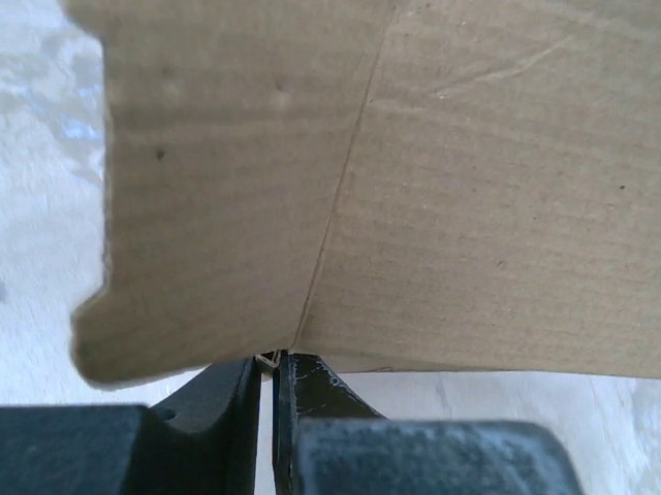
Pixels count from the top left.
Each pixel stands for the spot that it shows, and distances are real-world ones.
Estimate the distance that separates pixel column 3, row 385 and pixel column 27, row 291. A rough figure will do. Around 2 inches, point to point.
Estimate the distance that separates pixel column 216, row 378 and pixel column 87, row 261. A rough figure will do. Around 6 inches, point to point.
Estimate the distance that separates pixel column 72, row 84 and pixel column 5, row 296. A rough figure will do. Around 6 inches, point to point.
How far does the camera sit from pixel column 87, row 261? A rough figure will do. Roughly 9 inches.
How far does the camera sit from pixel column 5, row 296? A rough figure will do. Close to 8 inches.
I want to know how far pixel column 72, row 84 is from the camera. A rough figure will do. 11 inches.
